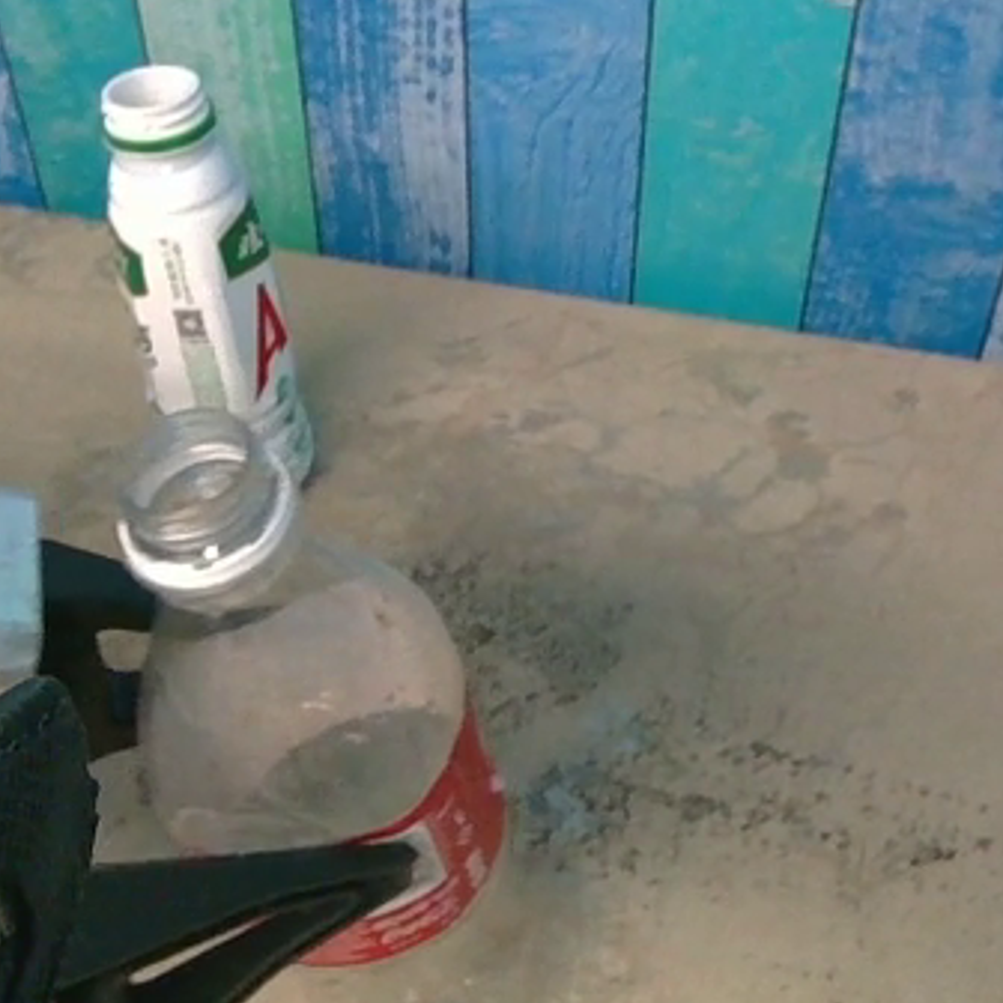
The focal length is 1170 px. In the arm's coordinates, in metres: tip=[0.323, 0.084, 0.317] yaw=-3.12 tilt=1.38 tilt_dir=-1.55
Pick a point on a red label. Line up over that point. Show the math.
Red label: pixel (440, 849)
Spot straight below the gripper: below the picture
Offset right in the picture ≈ -0.026 m
Offset up in the picture ≈ 0.078 m
Picture right, in the arm's axes = (cos(yaw), sin(yaw)) = (cos(-3.12), sin(-3.12)) = (-1.000, -0.022)
Picture up, in the arm's axes = (-sin(yaw), cos(yaw)) = (0.022, -1.000)
Move = offset right · picture right + offset up · picture up = -0.026 · (-1.000, -0.022) + 0.078 · (0.022, -1.000) = (0.028, -0.077) m
Target = tip + move = (0.323, 0.084) + (0.028, -0.077) = (0.351, 0.007) m
Distance to move = √(0.028² + (-0.077)²) = 0.082 m
Lined up before moving (within 0.02 m)? 0.082 ≥ 0.02, so no
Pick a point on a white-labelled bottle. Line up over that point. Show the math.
White-labelled bottle: pixel (210, 288)
Spot straight below the gripper: below the picture
Offset right in the picture ≈ -0.131 m
Offset up in the picture ≈ 0.307 m
Picture right, in the arm's axes = (cos(yaw), sin(yaw)) = (cos(-3.12), sin(-3.12)) = (-1.000, -0.022)
Picture up, in the arm's axes = (-sin(yaw), cos(yaw)) = (0.022, -1.000)
Move = offset right · picture right + offset up · picture up = -0.131 · (-1.000, -0.022) + 0.307 · (0.022, -1.000) = (0.138, -0.304) m
Target = tip + move = (0.323, 0.084) + (0.138, -0.304) = (0.461, -0.220) m
Distance to move = √(0.138² + (-0.304)²) = 0.334 m
Lined up before moving (within 0.02 m)? 0.334 ≥ 0.02, so no
